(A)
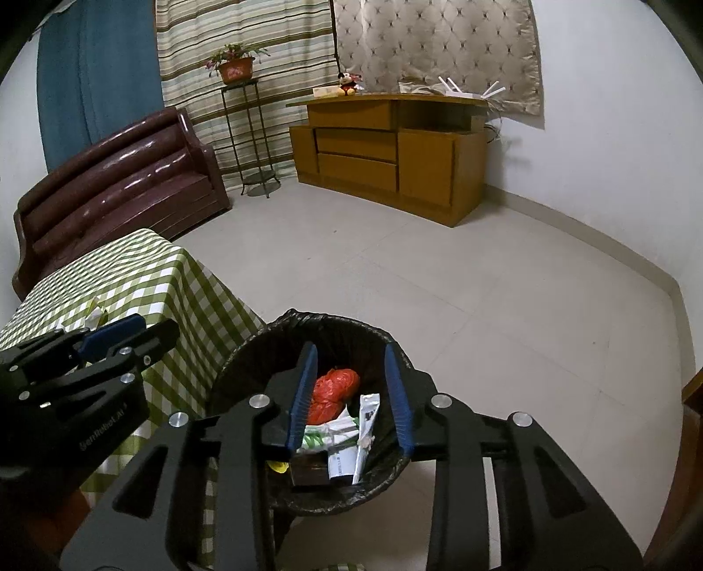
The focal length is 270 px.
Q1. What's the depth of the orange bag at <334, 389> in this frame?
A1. Around 0.29 metres.

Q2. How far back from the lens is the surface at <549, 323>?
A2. 0.79 metres, roughly.

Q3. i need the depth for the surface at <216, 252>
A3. The surface at <216, 252> sits about 1.33 metres away.

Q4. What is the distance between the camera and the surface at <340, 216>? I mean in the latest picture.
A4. Around 1.47 metres.

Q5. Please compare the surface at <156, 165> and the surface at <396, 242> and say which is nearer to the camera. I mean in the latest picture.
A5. The surface at <396, 242>.

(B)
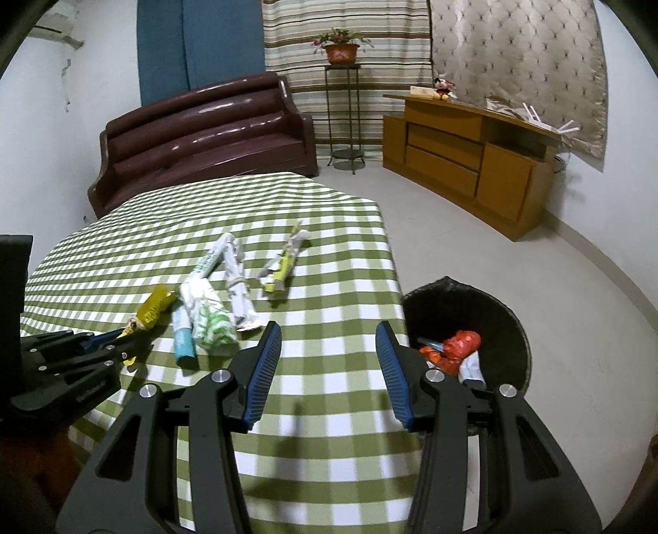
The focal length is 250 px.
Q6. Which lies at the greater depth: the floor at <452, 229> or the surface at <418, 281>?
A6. My answer is the floor at <452, 229>.

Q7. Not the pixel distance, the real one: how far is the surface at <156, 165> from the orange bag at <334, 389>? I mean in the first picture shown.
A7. Roughly 2.20 metres.

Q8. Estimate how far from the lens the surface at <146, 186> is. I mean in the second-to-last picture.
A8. The camera is 1.48 metres from the surface at <146, 186>.

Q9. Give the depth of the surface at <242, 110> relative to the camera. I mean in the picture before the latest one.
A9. I'd estimate 1.60 metres.

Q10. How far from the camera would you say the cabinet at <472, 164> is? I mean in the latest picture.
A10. The cabinet at <472, 164> sits about 1.18 metres away.

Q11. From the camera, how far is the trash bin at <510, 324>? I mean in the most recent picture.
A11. Close to 0.28 metres.

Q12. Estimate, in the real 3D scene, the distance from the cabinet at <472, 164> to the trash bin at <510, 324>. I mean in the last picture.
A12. Roughly 1.25 metres in a straight line.

